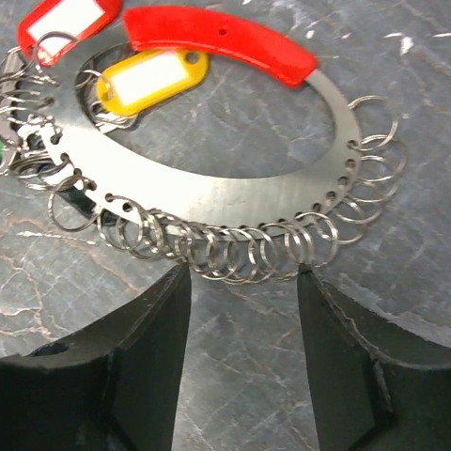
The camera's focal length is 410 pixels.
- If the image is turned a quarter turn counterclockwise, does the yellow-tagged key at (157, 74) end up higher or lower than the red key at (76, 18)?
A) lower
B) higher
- B) higher
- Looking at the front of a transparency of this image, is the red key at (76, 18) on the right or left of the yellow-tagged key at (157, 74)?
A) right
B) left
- B) left
